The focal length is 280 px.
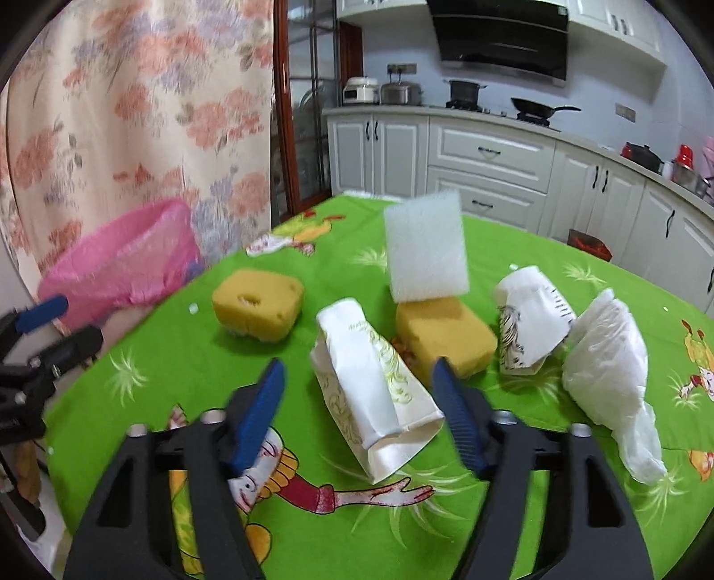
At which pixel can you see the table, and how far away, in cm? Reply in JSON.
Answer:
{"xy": [188, 370], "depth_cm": 18.1}

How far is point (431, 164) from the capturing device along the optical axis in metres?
1.488

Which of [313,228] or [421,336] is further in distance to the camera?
[313,228]

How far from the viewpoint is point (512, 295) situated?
16.8 cm

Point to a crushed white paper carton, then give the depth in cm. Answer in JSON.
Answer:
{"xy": [371, 384], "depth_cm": 12.1}

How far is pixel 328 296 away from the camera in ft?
0.803

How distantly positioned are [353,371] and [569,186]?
1.596m

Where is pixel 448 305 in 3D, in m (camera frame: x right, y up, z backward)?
(0.062, -0.007, -0.183)

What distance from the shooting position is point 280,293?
0.203 m

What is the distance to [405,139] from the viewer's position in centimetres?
148.4

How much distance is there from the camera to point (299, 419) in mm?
153

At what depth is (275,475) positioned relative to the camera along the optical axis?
12.3cm

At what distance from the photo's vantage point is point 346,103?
1647 millimetres

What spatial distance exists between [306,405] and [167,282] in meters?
0.221

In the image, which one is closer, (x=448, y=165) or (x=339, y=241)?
(x=339, y=241)

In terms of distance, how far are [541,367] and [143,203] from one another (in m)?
0.649

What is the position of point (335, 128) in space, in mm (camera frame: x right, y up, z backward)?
(-161, 1172, -1686)

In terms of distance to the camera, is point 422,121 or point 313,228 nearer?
point 313,228

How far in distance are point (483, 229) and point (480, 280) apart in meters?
0.132
